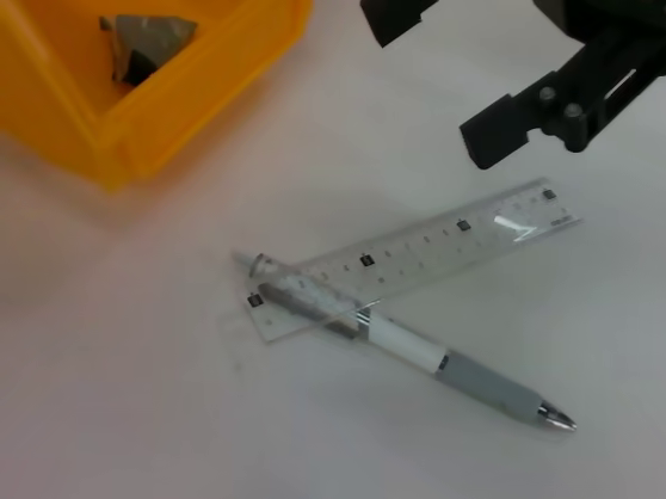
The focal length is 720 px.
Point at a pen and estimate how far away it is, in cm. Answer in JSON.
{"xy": [451, 369], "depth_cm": 28.0}
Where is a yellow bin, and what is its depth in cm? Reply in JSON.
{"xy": [110, 131], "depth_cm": 24.6}
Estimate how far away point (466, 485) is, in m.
0.266
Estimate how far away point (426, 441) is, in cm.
27.2
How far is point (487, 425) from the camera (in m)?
0.279
